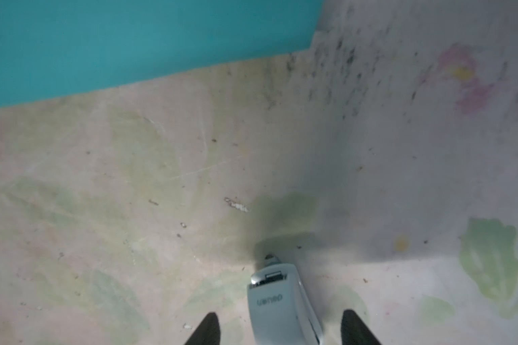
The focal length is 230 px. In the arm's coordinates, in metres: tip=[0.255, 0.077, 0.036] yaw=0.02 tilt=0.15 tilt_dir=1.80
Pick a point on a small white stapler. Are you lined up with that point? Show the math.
Small white stapler: pixel (284, 325)
Where the gripper would land: (276, 320)
Offset right in the image ≈ 0.003 m
Offset up in the image ≈ 0.003 m
Image right, in the arm's axes = (cos(yaw), sin(yaw)) = (cos(0.02), sin(0.02)) = (1.000, 0.020)
Image up, in the arm's axes = (-sin(yaw), cos(yaw)) = (-0.020, 1.000)
Move = offset right × image right + offset up × image up = 0.003 × (1.000, 0.020) + 0.003 × (-0.020, 1.000) = (0.003, 0.003) m
Goal = tip + move = (0.255, 0.077) + (0.003, 0.003) = (0.258, 0.080) m
Length of the move = √(0.003² + 0.003²) = 0.004 m
Lined up (within 0.02 m)? 0.004 < 0.02, so yes
